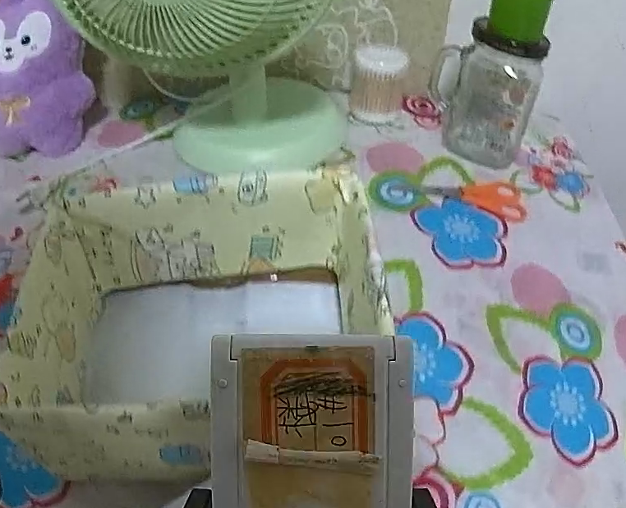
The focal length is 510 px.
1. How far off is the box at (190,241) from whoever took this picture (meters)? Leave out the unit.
0.325
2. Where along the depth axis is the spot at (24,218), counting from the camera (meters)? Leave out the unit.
0.433
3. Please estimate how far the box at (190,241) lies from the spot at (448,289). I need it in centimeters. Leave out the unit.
19.1
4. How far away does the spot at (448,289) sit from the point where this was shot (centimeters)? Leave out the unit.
37.4
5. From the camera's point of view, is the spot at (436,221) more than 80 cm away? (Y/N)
N
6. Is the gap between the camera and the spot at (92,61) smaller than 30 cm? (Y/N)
N
